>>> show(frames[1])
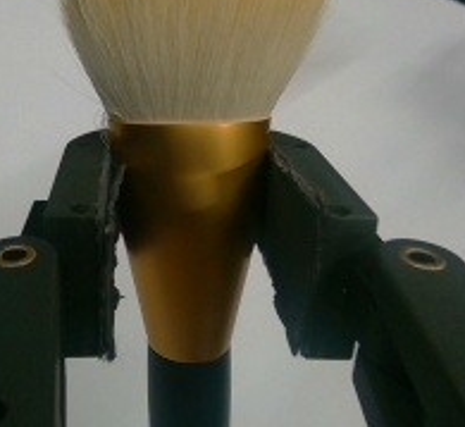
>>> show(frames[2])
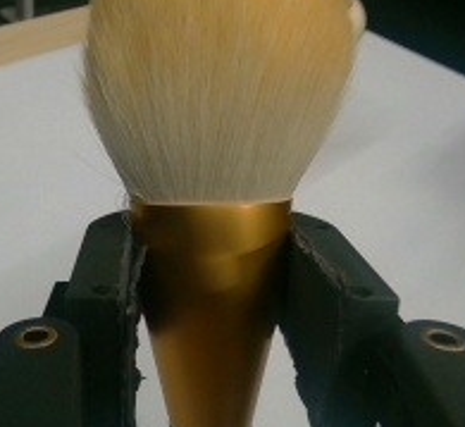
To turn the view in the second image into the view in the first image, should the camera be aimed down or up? down
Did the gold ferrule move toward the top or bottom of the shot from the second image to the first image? top
